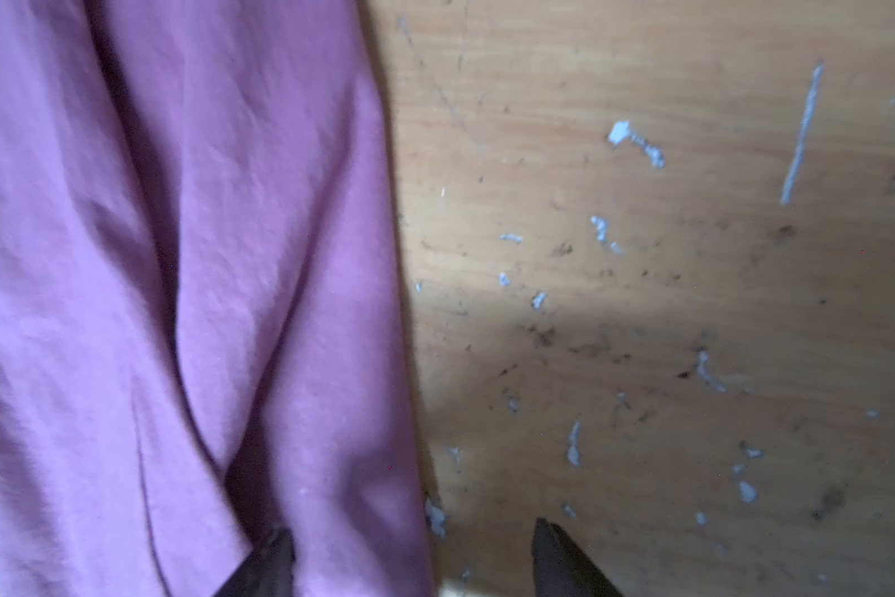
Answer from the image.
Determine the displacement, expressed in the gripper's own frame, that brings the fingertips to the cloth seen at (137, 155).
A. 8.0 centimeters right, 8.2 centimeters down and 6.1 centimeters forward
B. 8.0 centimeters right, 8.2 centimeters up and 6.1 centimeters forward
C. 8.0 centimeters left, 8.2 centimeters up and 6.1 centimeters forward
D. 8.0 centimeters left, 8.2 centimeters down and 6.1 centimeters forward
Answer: C
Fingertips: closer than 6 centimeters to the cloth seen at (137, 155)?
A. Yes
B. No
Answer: B
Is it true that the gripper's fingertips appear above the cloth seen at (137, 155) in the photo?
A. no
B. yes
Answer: A
